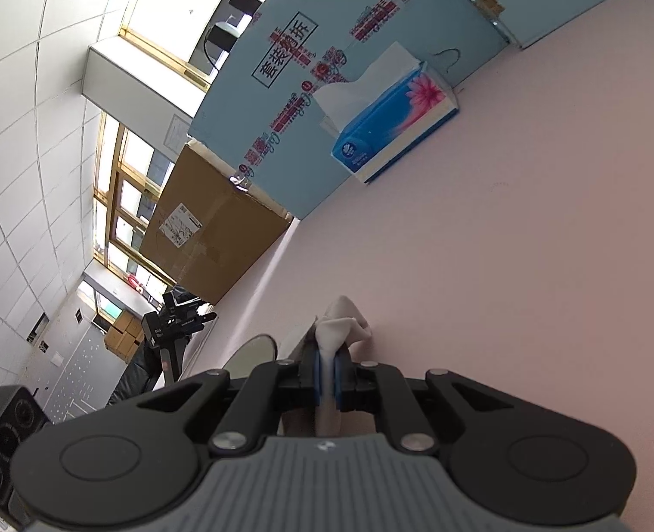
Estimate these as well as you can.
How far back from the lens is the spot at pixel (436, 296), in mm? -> Roughly 166 mm from the viewpoint.
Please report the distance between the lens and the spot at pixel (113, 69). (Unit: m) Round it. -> It's 1.67 m away.
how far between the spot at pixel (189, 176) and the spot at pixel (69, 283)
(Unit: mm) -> It's about 4927 mm.
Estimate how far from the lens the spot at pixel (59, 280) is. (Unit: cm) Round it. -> Roughly 342 cm from the viewpoint.
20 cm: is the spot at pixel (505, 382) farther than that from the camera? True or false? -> false
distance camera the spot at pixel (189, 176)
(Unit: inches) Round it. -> About 24 in.
